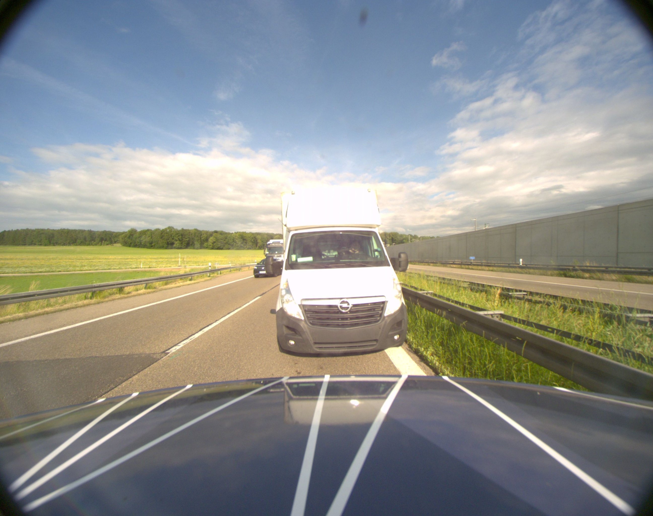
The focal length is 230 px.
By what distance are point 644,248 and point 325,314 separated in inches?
1125

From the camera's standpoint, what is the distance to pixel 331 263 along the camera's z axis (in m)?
4.60

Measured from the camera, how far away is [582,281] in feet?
48.7

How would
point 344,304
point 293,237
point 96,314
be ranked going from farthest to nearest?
point 96,314 > point 293,237 > point 344,304

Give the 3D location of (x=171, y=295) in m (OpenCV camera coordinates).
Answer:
(-7.97, 1.78, 11.74)

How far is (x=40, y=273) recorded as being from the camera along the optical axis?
41.7 metres

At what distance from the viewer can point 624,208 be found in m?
18.8

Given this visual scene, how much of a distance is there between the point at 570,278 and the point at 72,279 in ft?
198

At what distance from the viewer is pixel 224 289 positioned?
13.3 meters

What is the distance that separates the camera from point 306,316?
307 centimetres

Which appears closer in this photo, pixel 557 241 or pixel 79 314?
pixel 79 314

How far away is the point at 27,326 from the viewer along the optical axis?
21.5 ft

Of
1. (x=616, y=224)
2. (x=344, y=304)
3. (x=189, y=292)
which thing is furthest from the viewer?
(x=616, y=224)

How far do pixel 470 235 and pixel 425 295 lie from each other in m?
39.8

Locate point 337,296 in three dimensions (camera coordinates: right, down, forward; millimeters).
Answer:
(135, 492, 3179)

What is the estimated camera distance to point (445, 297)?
6.26 m

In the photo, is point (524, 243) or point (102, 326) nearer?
point (102, 326)

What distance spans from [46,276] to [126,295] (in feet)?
154

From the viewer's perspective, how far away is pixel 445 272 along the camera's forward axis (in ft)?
77.1

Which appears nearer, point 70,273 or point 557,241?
point 557,241

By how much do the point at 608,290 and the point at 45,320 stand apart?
22515 mm

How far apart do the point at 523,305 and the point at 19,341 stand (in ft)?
37.1

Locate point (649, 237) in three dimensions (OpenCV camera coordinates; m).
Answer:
(24.38, -1.73, 17.38)
